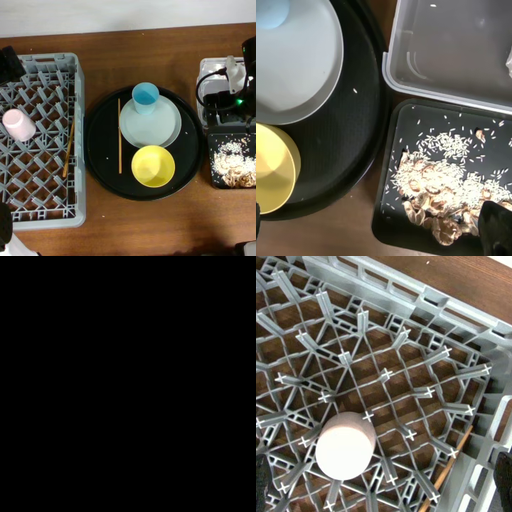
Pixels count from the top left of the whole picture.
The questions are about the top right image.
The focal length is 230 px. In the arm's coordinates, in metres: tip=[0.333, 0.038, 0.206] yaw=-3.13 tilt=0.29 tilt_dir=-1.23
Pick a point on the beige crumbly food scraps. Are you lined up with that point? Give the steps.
Beige crumbly food scraps: at (454, 188)
Where the gripper would land: (384, 129)
Offset right in the image ≈ 0.095 m
Offset up in the image ≈ -0.077 m
Image right, in the arm's axes = (cos(yaw), sin(yaw)) = (cos(-3.13), sin(-3.13)) = (-1.000, -0.012)
Image up, in the arm's axes = (-sin(yaw), cos(yaw)) = (0.012, -1.000)
Move = offset right × image right + offset up × image up = 0.095 × (-1.000, -0.012) + (-0.077) × (0.012, -1.000) = (-0.096, 0.076) m
Goal = tip + move = (0.333, 0.038) + (-0.096, 0.076) = (0.237, 0.114) m
Distance to move = √((-0.096)² + 0.076²) = 0.122 m
Lined up (within 0.02 m)? 0.122 ≥ 0.02, so no
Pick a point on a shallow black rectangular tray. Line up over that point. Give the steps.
Shallow black rectangular tray: at (392, 213)
Where the gripper would land: (384, 129)
Offset right in the image ≈ 0.014 m
Offset up in the image ≈ -0.118 m
Image right, in the arm's axes = (cos(yaw), sin(yaw)) = (cos(-3.13), sin(-3.13)) = (-1.000, -0.012)
Image up, in the arm's axes = (-sin(yaw), cos(yaw)) = (0.012, -1.000)
Move = offset right × image right + offset up × image up = 0.014 × (-1.000, -0.012) + (-0.118) × (0.012, -1.000) = (-0.015, 0.118) m
Goal = tip + move = (0.333, 0.038) + (-0.015, 0.118) = (0.318, 0.156) m
Distance to move = √((-0.015)² + 0.118²) = 0.119 m
Lined up before moving (within 0.02 m)? 0.119 ≥ 0.02, so no
